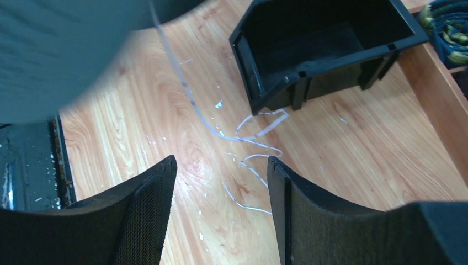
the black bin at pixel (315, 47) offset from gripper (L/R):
right 0.12 metres
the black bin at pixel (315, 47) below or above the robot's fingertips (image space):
above
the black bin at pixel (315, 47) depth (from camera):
0.33 metres
